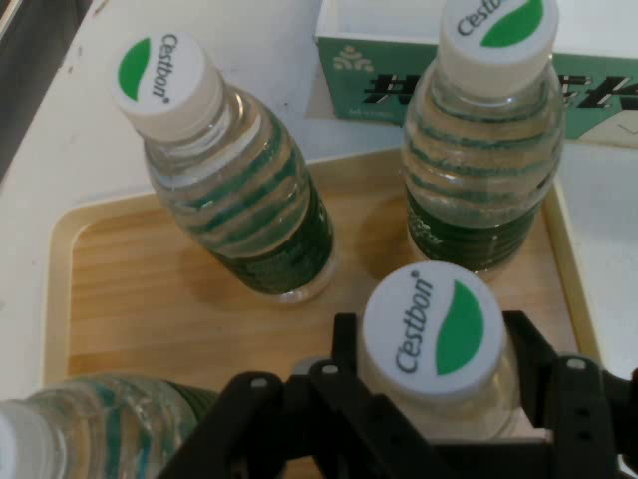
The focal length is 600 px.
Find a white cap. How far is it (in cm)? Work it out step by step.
Pixel: (494, 42)
Edges: (439, 48), (551, 48)
Span in pixels = 551 − 439 = 112 px
Physical span ≈ 3.0 cm
Distance = focal length × physical span ÷ span in pixels = 600 × 3.0 ÷ 112 = 16.1 cm
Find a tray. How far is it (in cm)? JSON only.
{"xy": [143, 303], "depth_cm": 37.4}
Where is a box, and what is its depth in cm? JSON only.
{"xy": [377, 45], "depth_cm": 31.2}
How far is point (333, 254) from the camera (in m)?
0.340
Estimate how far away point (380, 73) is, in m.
0.334
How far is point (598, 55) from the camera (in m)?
0.282
